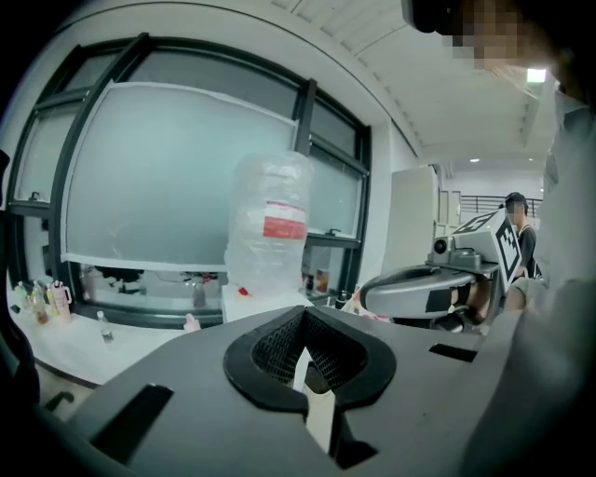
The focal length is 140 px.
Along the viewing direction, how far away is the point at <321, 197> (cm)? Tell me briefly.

Approximately 121.1 cm.

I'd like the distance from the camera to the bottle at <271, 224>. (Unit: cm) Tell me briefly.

Depth: 38.3 cm.

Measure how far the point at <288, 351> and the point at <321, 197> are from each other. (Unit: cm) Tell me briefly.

approx 122.6 cm

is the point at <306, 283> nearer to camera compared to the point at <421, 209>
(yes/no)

No.

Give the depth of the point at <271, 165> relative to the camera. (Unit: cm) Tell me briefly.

It's roughly 36.3 cm from the lens.

